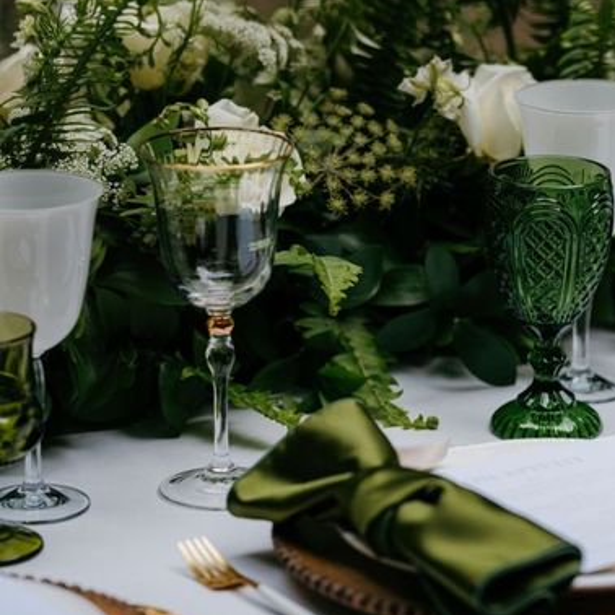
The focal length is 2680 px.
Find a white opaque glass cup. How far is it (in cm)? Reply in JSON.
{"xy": [602, 142], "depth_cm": 166.8}
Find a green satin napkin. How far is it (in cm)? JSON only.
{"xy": [410, 519], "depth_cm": 132.0}
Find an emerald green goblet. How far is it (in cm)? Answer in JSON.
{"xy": [549, 277], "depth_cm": 156.7}
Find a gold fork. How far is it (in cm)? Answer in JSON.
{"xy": [261, 593], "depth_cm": 134.9}
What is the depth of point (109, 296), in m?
1.611
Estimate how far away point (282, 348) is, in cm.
169.8
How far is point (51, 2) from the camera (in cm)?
163.4
